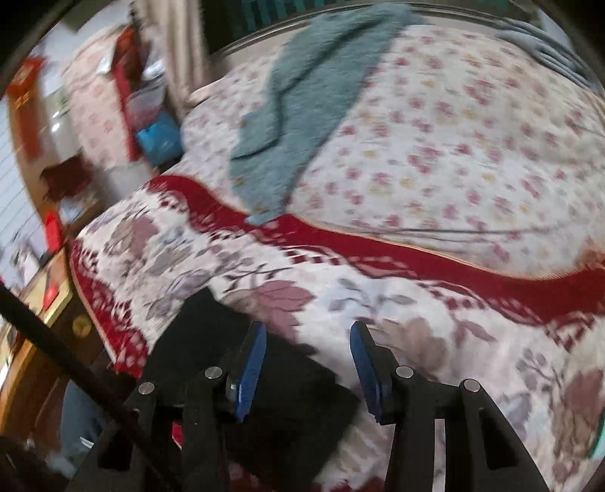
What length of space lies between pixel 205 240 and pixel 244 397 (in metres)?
0.525

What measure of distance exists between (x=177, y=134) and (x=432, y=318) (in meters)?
1.239

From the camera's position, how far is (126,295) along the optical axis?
1.375ft

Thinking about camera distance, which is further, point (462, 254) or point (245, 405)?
point (462, 254)

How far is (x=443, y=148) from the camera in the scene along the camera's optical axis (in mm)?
365

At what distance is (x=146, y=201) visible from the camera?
23.27 inches

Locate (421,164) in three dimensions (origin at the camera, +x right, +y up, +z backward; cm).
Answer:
(23.4, 20.7, -39.3)

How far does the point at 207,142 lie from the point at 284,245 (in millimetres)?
561

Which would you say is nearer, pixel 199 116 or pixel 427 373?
pixel 427 373

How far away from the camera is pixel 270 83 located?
1.509 ft

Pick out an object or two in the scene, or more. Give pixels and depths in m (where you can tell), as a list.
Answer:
- blue bag [159, 138]: 0.810 m
- small-flowered quilt [454, 151]: 0.356 m
- teal fleece garment [321, 95]: 0.439 m
- pants [287, 413]
- red-and-cream floral blanket [378, 303]: 0.314 m

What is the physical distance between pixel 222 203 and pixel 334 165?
14.67 inches

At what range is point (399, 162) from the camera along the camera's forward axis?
0.414 m

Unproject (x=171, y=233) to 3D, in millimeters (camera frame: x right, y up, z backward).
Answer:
(-371, 98, -574)

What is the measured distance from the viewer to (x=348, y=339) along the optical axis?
0.278 m

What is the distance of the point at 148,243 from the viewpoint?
52.9 centimetres

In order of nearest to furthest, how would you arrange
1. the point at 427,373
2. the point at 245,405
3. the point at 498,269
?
1. the point at 245,405
2. the point at 427,373
3. the point at 498,269

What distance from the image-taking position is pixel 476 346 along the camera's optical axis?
0.231 m
